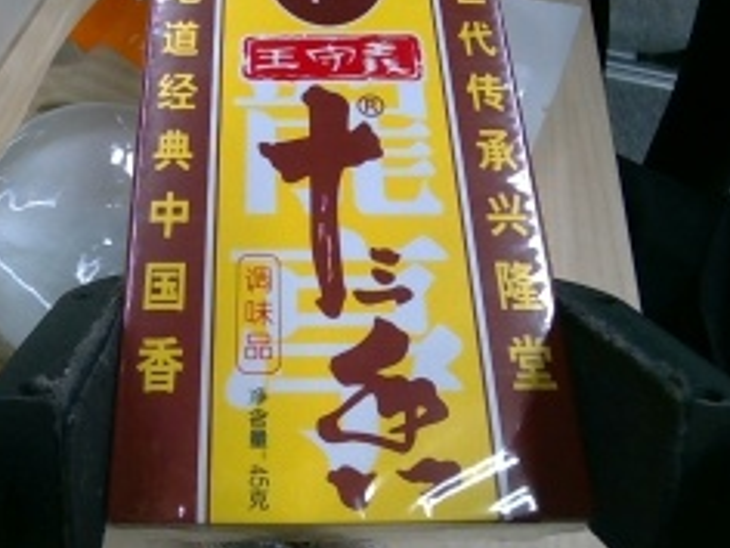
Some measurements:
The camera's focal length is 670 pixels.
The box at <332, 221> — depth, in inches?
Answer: 4 inches
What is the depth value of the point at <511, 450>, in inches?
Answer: 3 inches
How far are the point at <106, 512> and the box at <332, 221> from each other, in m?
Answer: 0.05 metres
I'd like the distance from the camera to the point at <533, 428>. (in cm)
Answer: 9 centimetres
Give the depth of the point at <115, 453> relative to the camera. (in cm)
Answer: 8 centimetres
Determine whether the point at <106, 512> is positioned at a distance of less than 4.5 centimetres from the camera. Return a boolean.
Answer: false
